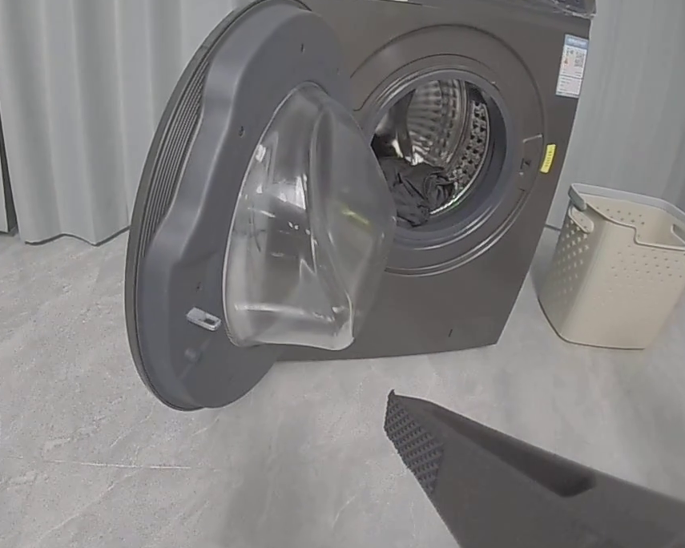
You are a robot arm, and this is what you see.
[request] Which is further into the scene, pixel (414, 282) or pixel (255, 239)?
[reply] pixel (414, 282)
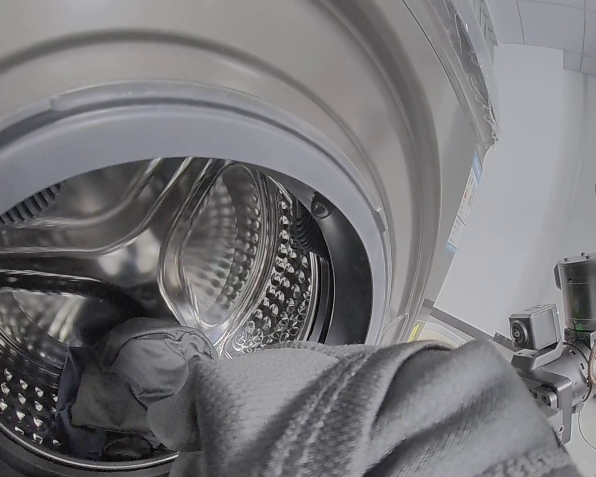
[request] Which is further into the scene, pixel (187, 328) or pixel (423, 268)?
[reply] pixel (187, 328)
